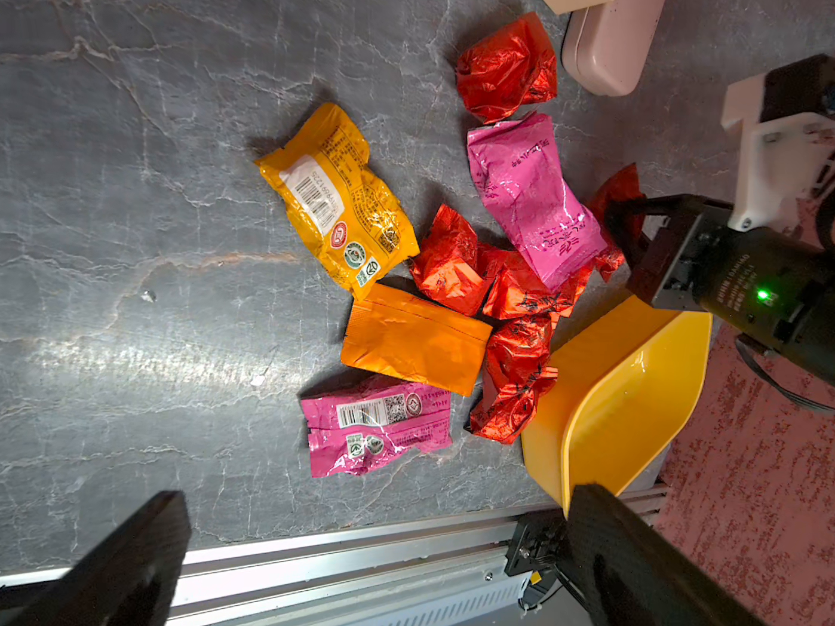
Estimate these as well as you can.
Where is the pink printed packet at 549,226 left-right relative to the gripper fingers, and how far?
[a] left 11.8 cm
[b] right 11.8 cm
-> [b]
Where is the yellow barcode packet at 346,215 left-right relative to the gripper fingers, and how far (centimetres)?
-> left 1.8 cm
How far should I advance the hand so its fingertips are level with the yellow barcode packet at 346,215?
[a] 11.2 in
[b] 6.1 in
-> [b]
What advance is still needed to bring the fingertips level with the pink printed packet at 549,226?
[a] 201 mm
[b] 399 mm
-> [a]
